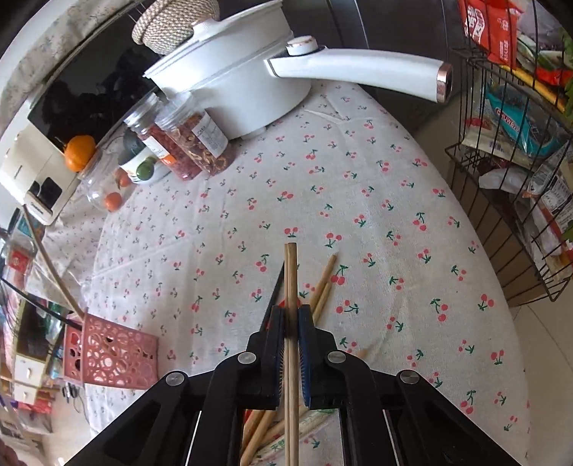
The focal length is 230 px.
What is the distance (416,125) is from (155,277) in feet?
2.470

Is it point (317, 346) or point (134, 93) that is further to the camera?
point (134, 93)

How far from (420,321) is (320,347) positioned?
10.6cm

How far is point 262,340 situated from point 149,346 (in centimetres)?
20.4

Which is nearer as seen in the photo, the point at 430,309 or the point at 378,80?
the point at 430,309

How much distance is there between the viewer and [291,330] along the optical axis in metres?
0.116

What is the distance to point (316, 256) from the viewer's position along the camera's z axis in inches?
8.07

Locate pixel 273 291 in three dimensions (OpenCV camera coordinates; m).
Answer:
(-0.012, 0.052, 0.204)

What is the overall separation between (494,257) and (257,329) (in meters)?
0.408

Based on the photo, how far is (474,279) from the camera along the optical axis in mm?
136

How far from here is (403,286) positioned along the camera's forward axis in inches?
6.37

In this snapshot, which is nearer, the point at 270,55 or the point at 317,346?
the point at 317,346

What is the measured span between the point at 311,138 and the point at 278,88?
0.284 feet

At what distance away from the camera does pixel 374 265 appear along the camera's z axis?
0.181 m

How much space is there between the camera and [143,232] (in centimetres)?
33.2

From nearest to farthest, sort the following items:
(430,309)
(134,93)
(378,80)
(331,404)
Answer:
1. (331,404)
2. (430,309)
3. (378,80)
4. (134,93)

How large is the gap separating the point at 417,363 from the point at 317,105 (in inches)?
13.73

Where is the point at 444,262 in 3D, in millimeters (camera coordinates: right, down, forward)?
(125, 21, 155)

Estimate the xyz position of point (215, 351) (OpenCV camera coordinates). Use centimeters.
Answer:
(-6.8, 11.0, 19.3)

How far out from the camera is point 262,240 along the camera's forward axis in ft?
0.775

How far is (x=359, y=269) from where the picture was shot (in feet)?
0.603

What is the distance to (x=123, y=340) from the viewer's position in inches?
7.11

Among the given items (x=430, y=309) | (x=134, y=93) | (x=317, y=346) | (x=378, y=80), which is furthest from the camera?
(x=134, y=93)
